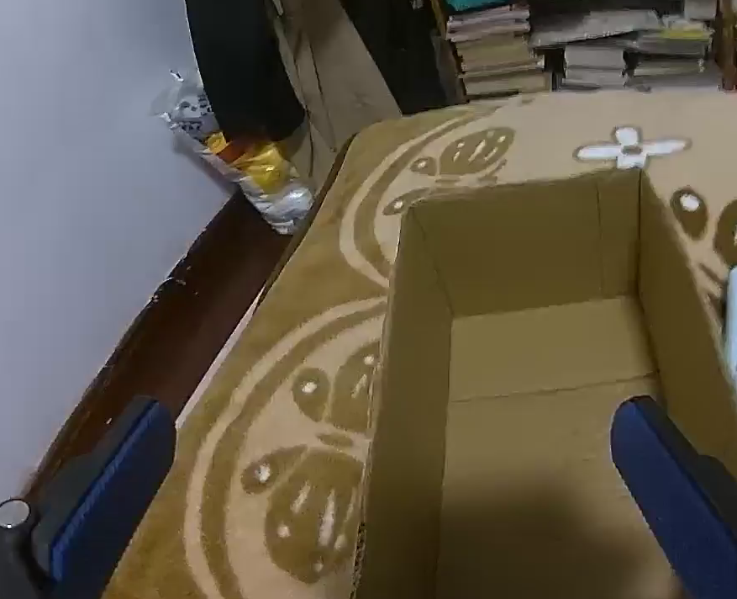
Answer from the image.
> how far behind point column 581, row 386, depth-wise, is point column 182, row 198 in centimeters? No need to be exact. Answer in JSON.
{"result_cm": 92}
> In this picture, how far from the camera is point column 345, row 199 in centimeters? No need to be exact. Answer in JSON.
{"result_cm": 57}
> Is point column 205, row 103 further back in the scene than point column 565, row 520? Answer in JSON.
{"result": true}
> From where the camera stands, is point column 27, row 110 or point column 565, row 17 closer? Answer in JSON.
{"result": "point column 27, row 110"}
